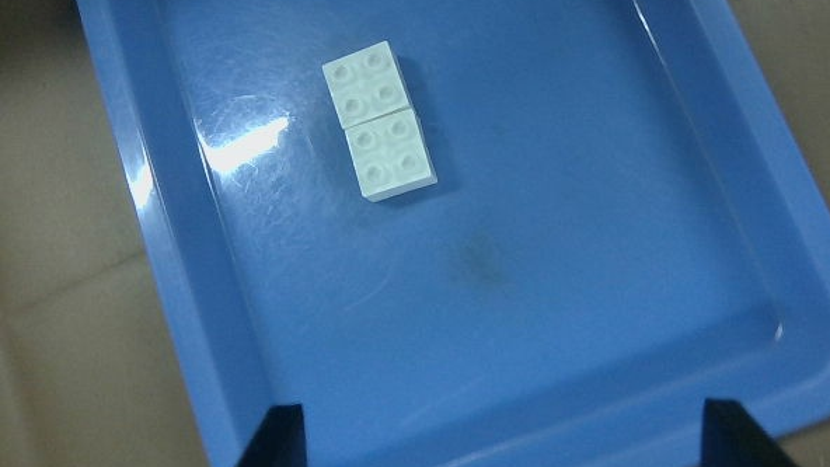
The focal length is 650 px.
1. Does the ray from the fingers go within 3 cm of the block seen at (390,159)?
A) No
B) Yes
A
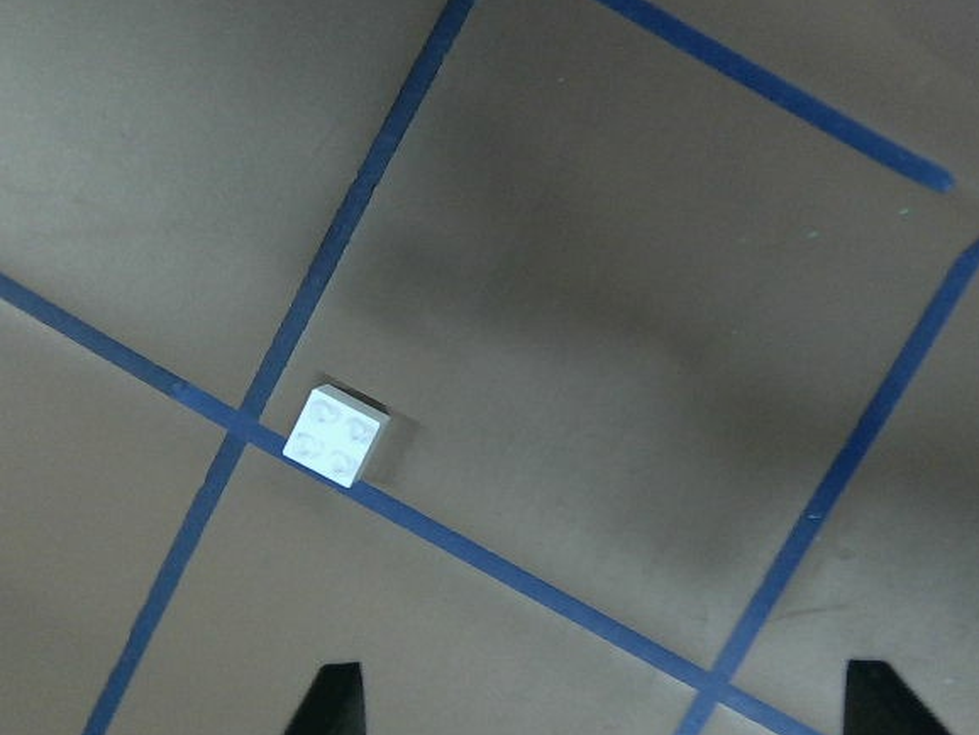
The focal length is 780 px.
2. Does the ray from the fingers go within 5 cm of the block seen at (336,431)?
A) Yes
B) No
B
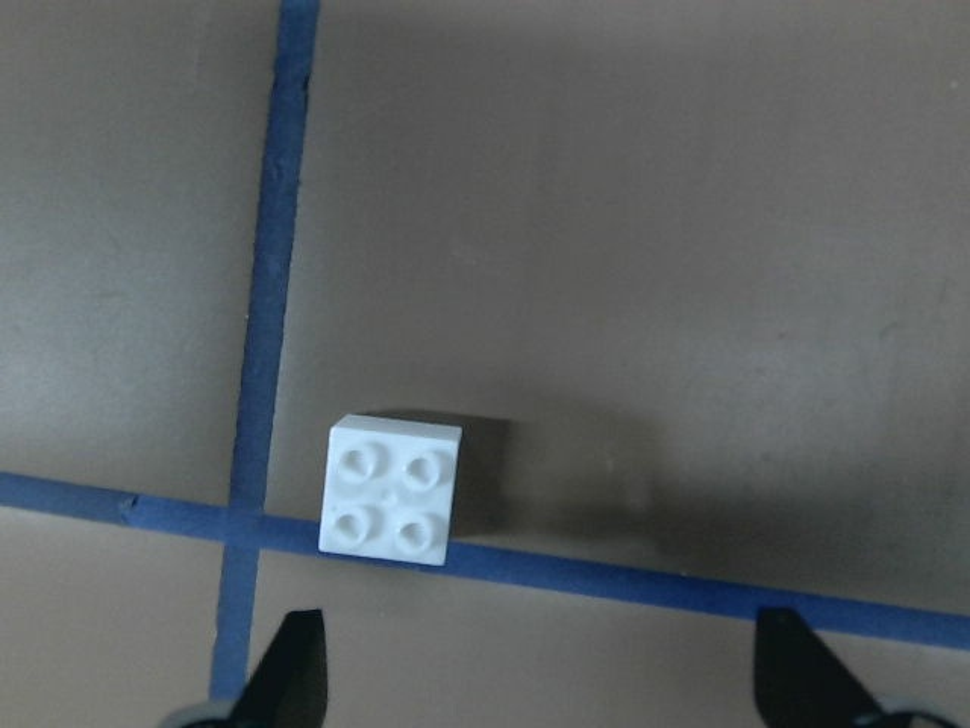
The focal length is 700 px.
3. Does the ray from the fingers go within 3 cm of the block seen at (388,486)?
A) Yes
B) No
B
